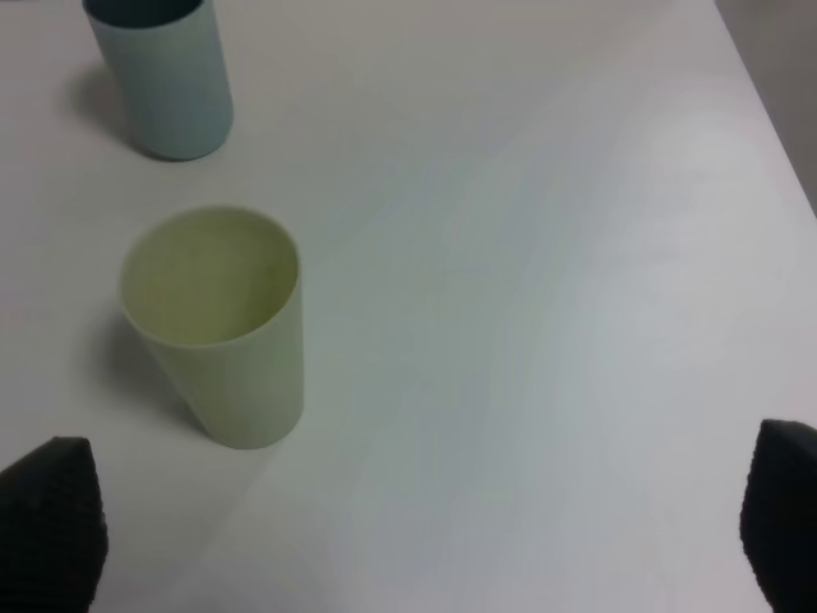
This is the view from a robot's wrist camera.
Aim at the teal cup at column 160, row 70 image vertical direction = up
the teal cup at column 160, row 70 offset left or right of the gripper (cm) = left: 13.3
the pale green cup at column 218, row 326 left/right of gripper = left
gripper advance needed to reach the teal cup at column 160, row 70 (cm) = 36.6
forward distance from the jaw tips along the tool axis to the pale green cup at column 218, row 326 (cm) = 25.6
